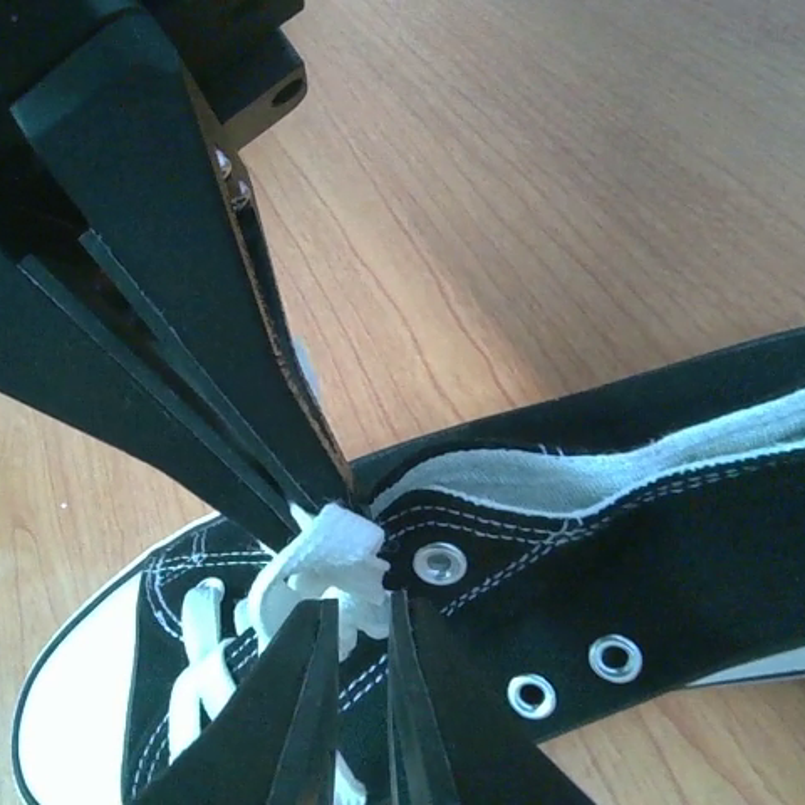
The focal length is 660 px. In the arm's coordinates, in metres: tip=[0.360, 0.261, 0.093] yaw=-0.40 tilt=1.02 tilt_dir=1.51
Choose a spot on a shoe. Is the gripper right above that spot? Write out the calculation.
Shoe: pixel (631, 540)
Going straight down, the gripper lands at: (522, 681)
Gap right in the image: about 0.036 m
Gap up in the image: about 0.018 m
Image right, in the arm's axes = (cos(yaw), sin(yaw)) = (cos(-0.40), sin(-0.40)) = (0.921, -0.389)
Image up, in the arm's axes = (-sin(yaw), cos(yaw)) = (0.389, 0.921)
Move = gap right * image right + gap up * image up = 0.036 * (0.921, -0.389) + 0.018 * (0.389, 0.921) = (0.040, 0.003) m
New position = tip + move = (0.360, 0.261) + (0.040, 0.003) = (0.400, 0.264) m
Distance to move = sqrt(0.040^2 + 0.003^2) = 0.040 m
Lined up (within 0.02 m)? 0.040 >= 0.02, so no
